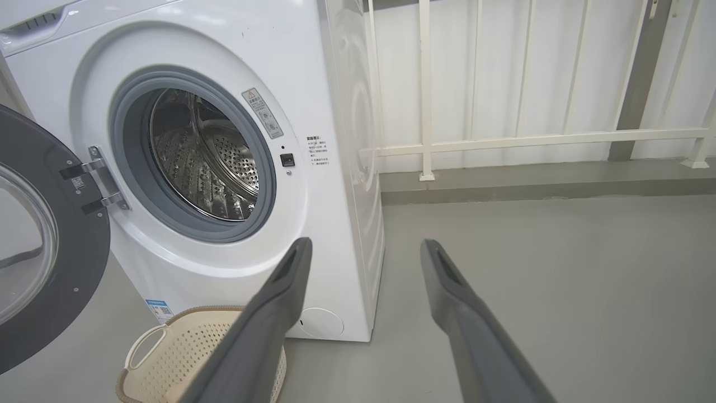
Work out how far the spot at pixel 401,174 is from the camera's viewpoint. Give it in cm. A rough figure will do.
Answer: 137 cm
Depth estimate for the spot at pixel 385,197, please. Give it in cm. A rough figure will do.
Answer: 124 cm
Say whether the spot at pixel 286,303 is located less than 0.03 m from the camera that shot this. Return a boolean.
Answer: false
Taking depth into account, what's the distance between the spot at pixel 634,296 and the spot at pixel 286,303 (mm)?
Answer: 913 mm
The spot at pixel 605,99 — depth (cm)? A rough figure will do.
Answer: 101 cm
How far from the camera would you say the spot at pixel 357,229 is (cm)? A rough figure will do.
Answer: 51 cm
